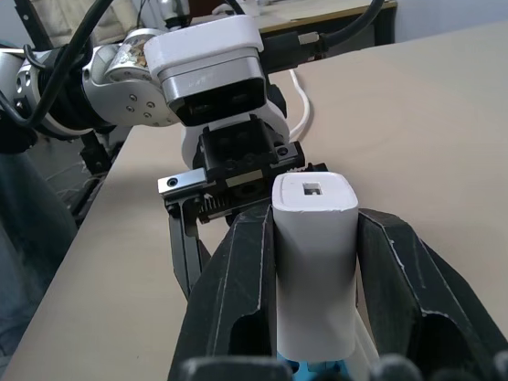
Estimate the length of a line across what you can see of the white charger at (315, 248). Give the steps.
True span ≈ 5.2 cm
Edges: (315, 173), (315, 361)
Span in the image = 361 - 173 = 188 px
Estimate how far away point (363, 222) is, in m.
0.089
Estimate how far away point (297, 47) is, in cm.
15.6
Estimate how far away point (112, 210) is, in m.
0.301
